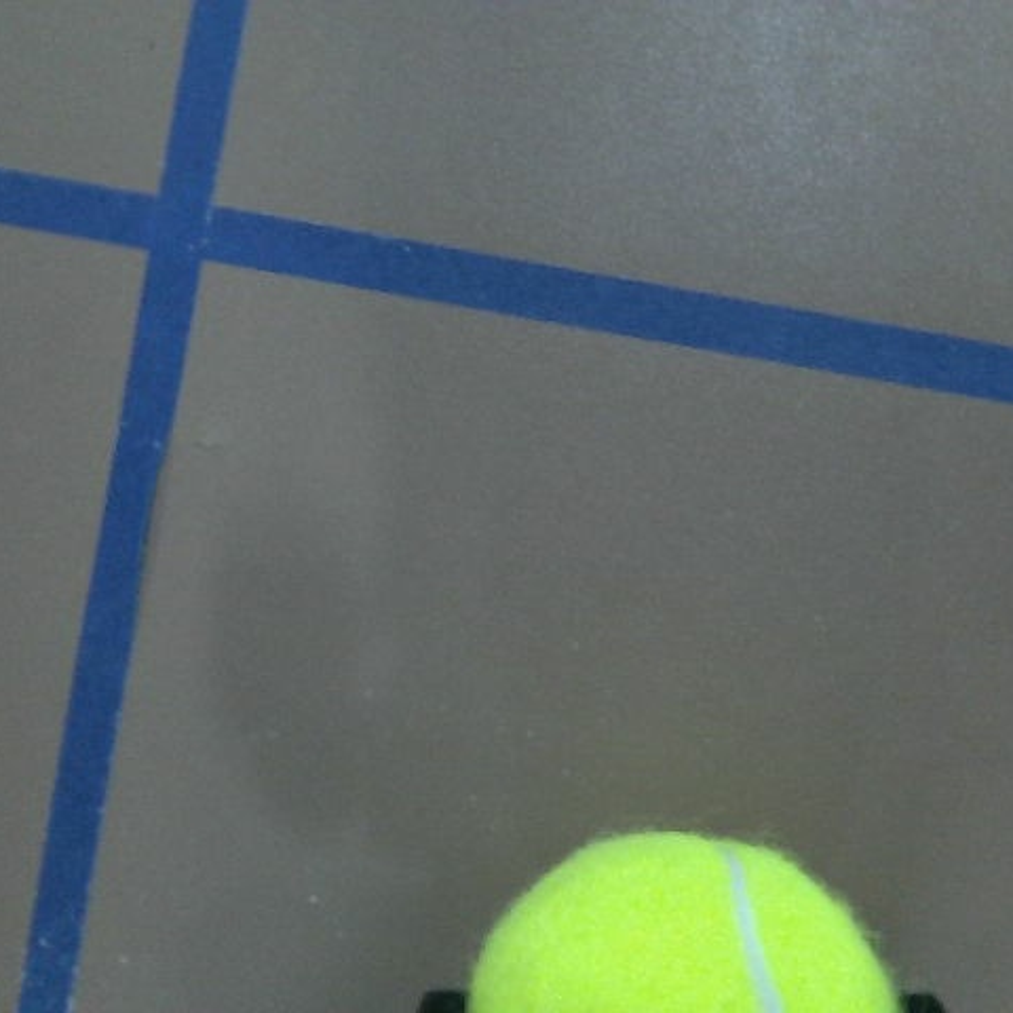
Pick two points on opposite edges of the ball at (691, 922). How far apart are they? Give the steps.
True size ≈ 5.3 cm
Opposite edges: (499, 922), (855, 922)
Size in the image = 855 − 499 = 356 px
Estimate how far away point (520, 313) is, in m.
0.18
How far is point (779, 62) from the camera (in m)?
0.18
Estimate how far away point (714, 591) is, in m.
0.18
